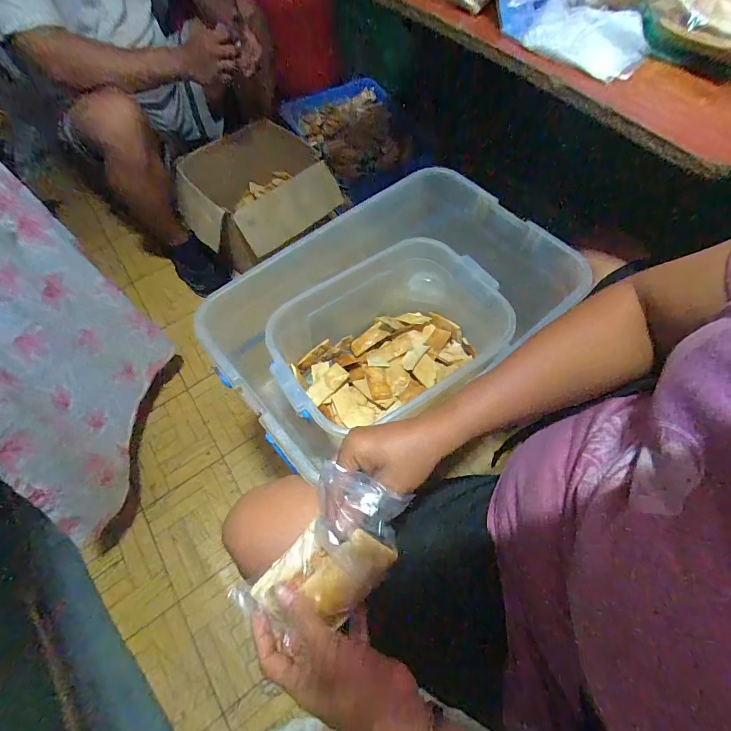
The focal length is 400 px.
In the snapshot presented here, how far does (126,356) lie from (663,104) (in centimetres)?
99.2

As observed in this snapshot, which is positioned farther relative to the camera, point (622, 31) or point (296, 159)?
point (296, 159)

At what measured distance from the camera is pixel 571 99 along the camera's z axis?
447 mm

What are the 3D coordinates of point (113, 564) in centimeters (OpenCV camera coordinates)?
(-54.2, 42.7, 86.1)

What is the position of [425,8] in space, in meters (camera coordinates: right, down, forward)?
(0.085, -0.504, 0.565)

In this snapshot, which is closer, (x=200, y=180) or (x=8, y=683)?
(x=8, y=683)

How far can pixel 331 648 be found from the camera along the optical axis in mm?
285

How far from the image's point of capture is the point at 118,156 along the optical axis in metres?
0.940

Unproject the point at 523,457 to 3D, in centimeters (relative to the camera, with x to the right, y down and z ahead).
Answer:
(15.3, 8.9, 38.7)

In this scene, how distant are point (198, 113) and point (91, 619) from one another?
132.9cm

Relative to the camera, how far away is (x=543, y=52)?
467mm

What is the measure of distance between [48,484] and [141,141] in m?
0.752

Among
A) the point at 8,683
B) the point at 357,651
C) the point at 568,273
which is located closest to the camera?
the point at 357,651

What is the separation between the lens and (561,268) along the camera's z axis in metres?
0.610

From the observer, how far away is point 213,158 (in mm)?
1196

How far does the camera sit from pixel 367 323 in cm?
78.1

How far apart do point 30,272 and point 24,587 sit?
0.618 metres

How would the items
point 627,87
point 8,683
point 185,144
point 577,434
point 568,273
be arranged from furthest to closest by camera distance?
point 185,144 → point 8,683 → point 568,273 → point 627,87 → point 577,434

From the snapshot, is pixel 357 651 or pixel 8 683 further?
pixel 8 683

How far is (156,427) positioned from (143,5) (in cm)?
104.3

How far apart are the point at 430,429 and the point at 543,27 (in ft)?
1.613

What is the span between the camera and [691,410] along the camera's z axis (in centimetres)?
22.0

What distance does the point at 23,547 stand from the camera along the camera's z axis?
81.2 cm
